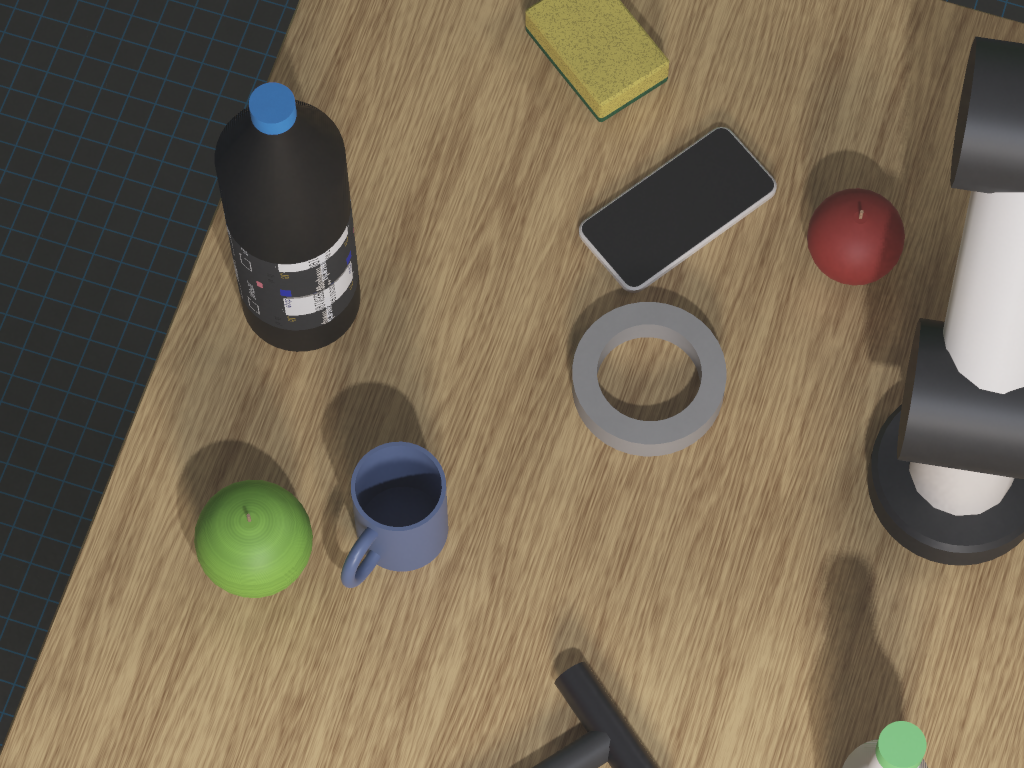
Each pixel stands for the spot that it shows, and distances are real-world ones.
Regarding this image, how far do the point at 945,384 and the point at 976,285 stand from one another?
7.5 cm

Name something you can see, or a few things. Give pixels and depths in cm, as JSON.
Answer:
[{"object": "mug", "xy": [396, 511], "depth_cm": 228.1}]

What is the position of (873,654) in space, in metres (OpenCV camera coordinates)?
(0.255, 0.191, 2.245)

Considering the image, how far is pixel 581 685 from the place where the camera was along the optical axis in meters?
2.208

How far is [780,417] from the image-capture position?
91.05 inches

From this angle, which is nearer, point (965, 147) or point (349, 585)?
point (965, 147)

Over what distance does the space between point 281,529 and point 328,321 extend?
0.175m

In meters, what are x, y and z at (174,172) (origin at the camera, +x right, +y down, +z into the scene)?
(-0.356, -0.223, 3.361)

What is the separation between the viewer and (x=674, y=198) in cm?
237.0

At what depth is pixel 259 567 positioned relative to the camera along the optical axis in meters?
2.200

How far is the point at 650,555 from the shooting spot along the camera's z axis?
2272 millimetres

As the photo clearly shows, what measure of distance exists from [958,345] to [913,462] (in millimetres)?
166

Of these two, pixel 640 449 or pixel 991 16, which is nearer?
pixel 640 449

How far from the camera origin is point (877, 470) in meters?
2.260

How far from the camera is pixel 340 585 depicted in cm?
226.4

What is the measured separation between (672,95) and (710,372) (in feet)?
0.785

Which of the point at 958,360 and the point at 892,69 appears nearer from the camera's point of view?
the point at 958,360

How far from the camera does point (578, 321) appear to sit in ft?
7.681
